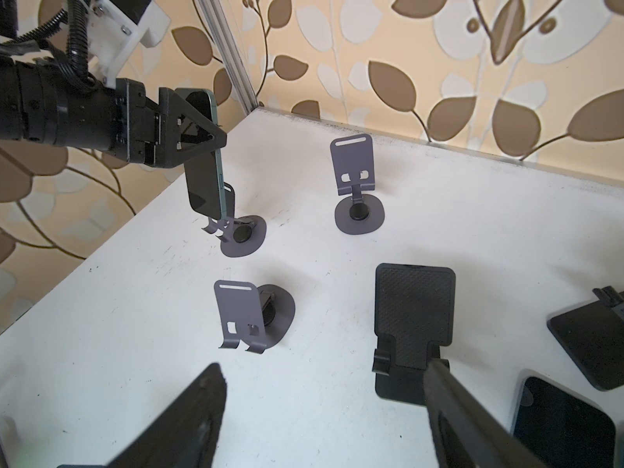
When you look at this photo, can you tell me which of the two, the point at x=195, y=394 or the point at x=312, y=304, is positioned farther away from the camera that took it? the point at x=312, y=304
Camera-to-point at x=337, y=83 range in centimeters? around 55.7 centimeters
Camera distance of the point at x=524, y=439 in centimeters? around 23.9 centimeters
